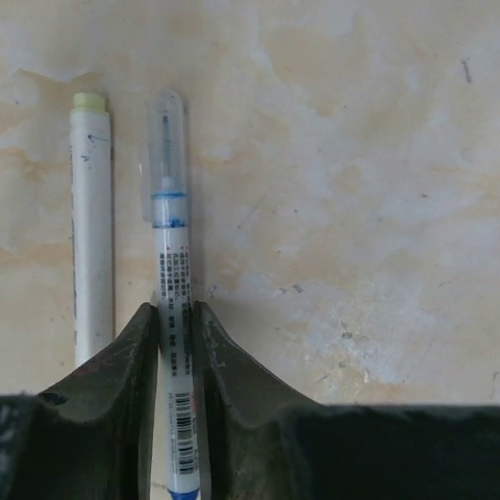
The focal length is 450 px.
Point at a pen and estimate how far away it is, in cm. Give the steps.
Pixel: (168, 184)
Opposite edges: (156, 295), (189, 294)
Size in the image = √((189 - 156)² + (295 - 294)²) = 33 px
Physical size ≈ 1.1 cm
Distance from the camera = focal length · physical size / size in the image = 450 · 1.1 / 33 = 15.0 cm
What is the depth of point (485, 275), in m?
0.141
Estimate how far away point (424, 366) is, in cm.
14.5
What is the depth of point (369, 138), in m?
0.142
